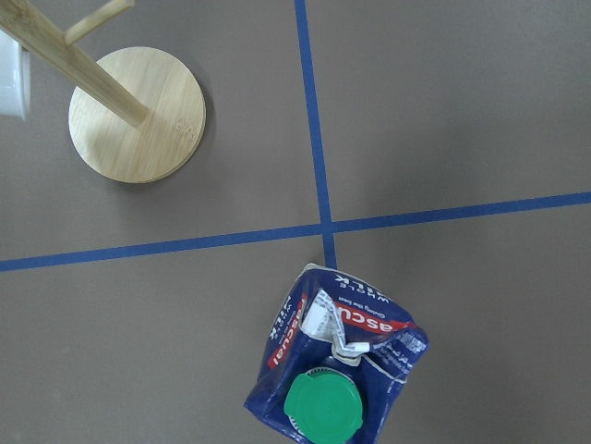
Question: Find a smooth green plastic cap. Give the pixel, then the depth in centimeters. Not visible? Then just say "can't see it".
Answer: <322, 407>, 19 cm

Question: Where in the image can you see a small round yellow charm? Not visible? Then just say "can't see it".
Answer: can't see it

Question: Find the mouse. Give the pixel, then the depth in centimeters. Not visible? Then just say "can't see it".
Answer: can't see it

